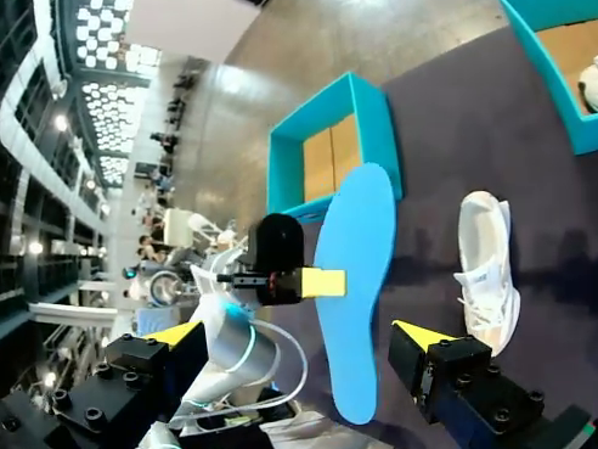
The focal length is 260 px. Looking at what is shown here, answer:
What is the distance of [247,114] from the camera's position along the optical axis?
3.520 meters

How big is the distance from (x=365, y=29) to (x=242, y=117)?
2448 mm

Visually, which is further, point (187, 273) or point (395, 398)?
point (187, 273)

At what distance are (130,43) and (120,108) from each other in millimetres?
2598

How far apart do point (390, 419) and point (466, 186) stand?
0.577m

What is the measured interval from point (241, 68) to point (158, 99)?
12.333 ft

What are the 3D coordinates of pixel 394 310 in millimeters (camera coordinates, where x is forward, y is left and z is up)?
(539, -221, -198)

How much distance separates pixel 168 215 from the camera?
271.0cm

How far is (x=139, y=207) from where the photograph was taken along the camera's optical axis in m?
6.454

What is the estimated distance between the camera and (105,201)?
6316 mm

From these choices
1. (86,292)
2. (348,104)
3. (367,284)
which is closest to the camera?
(367,284)

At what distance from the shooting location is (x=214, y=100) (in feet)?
17.115

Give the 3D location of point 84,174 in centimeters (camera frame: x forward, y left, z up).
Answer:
(578.1, 666.4, 161.7)

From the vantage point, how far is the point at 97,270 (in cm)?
595.1

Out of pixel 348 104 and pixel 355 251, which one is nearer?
pixel 355 251

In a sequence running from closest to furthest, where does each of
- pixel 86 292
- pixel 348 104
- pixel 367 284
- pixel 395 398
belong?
pixel 367 284 → pixel 395 398 → pixel 348 104 → pixel 86 292

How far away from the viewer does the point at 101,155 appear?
20.096 feet

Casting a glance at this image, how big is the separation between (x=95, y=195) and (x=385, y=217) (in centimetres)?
873.8

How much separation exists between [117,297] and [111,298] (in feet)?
0.712

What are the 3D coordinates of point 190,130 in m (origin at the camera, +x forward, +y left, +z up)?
(6.272, 2.983, 2.593)

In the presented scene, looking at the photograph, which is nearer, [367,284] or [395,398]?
[367,284]

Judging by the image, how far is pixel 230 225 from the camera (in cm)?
356.1

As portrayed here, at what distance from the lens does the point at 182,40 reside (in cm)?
437.7
